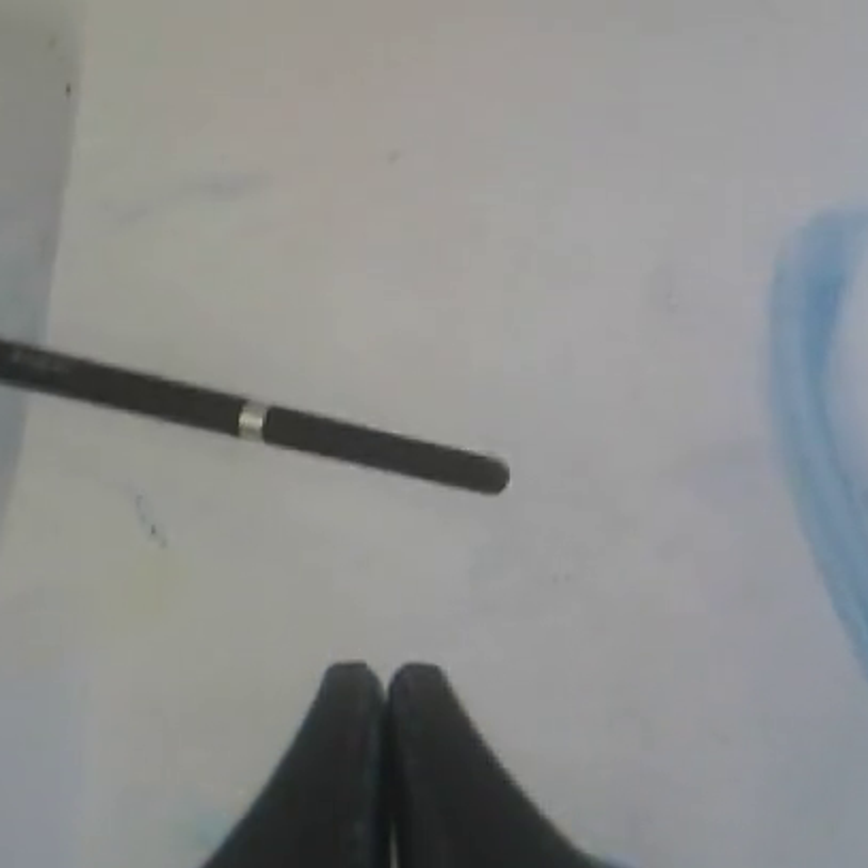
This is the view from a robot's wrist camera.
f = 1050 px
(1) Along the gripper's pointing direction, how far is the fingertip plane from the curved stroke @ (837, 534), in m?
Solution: roughly 0.135 m
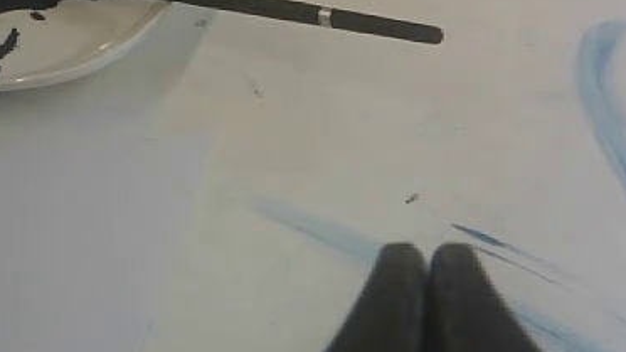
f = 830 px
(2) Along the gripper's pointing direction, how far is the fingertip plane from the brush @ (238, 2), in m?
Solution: roughly 0.294 m
